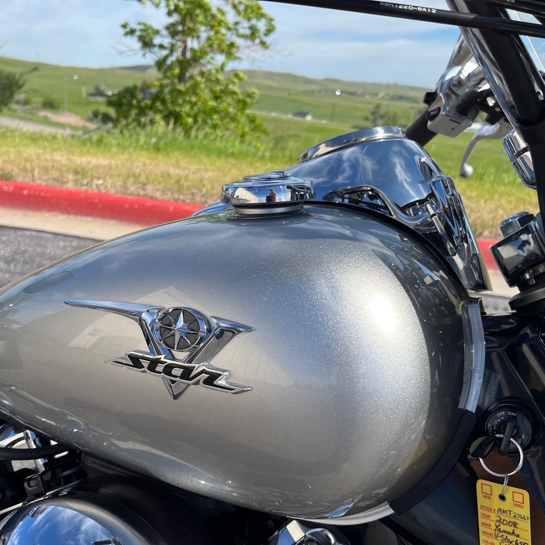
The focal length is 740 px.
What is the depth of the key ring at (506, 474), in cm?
79.6
